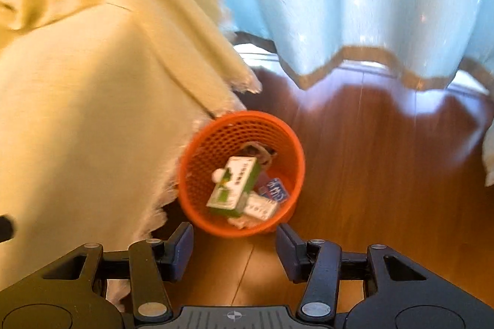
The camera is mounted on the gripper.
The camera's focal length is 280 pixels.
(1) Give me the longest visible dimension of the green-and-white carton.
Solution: approximately 10.7 cm
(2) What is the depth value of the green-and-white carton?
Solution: approximately 45.4 cm
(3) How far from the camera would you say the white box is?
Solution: approximately 43.4 cm
